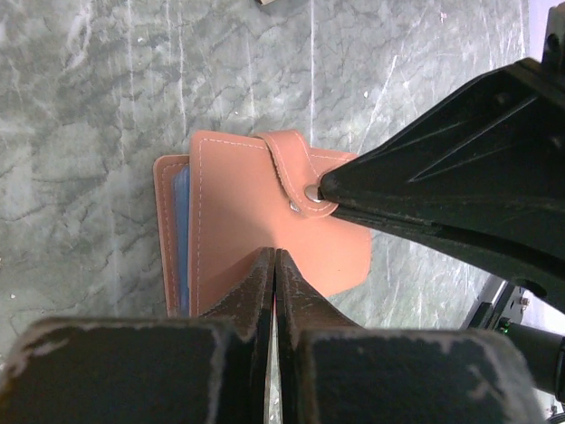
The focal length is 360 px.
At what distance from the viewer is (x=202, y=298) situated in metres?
0.13

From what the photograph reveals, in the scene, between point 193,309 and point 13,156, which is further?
point 193,309

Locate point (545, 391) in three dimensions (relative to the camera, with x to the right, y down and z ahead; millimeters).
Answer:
(268, 183, 360)

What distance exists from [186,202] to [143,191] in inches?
0.63

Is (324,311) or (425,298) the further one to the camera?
(425,298)

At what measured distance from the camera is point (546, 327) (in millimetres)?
634

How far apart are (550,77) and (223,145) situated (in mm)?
111

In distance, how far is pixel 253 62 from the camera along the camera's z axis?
0.520 ft

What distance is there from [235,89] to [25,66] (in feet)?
0.25

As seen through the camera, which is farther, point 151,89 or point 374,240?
point 374,240

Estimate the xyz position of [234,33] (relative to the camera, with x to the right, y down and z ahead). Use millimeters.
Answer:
(-21, -76, 151)

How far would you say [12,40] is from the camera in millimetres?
100

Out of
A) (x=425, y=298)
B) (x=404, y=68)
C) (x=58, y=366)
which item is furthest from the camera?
(x=425, y=298)

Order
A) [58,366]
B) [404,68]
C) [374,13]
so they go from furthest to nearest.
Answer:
[404,68], [374,13], [58,366]

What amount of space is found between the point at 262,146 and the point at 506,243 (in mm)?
92

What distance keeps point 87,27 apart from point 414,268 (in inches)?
10.05

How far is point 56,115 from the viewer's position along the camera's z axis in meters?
0.11

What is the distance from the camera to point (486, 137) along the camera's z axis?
4.67 inches

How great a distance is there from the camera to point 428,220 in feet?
0.39

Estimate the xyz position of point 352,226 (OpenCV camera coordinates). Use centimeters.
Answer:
(3.5, 0.7, 17.9)

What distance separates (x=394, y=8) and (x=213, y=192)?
7.62 inches

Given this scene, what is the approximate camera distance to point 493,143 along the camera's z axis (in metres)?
0.12

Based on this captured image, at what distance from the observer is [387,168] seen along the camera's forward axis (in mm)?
138
